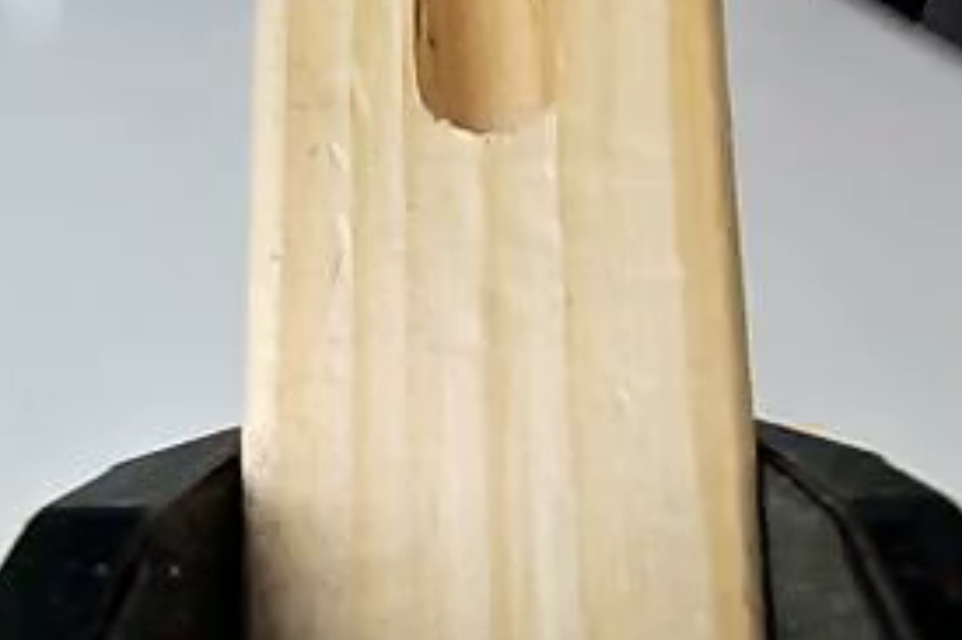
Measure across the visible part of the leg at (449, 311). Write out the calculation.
Physical span ≈ 4.0 cm
Opposite edges: (250, 311), (739, 311)
Span in pixels = 739 - 250 = 489 px
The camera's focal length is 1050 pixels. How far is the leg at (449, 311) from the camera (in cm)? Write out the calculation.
Depth = focal length × physical span / span in pixels = 1050 × 4.0 / 489 = 8.6 cm
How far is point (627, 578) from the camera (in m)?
0.080
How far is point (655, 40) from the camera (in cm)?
9.1
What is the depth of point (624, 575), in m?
0.080
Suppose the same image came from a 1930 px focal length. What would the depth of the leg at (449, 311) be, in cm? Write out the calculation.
Depth = focal length × physical span / span in pixels = 1930 × 4.0 / 489 = 15.8 cm
